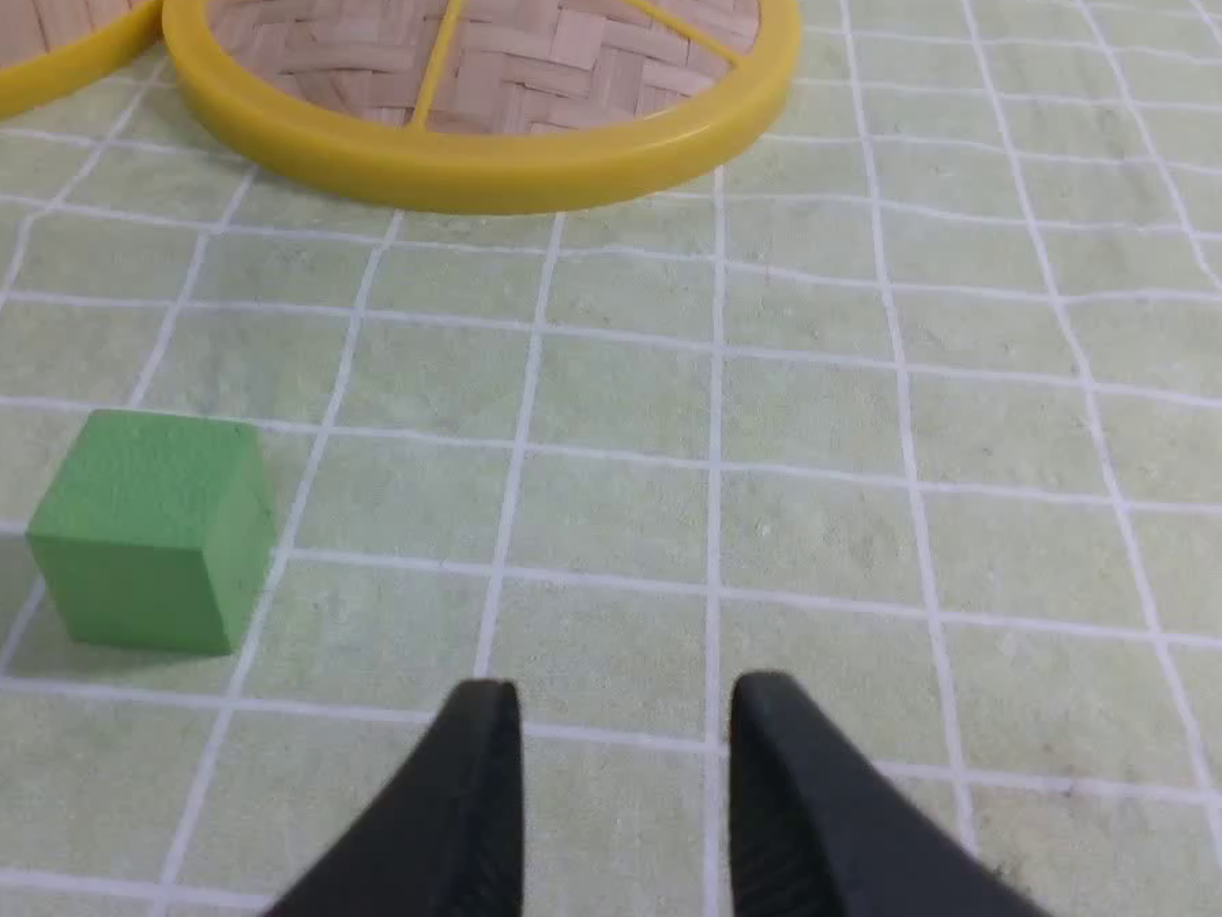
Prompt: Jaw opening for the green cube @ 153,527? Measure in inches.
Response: 2.1 inches

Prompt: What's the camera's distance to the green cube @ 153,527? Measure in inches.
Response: 9.1 inches

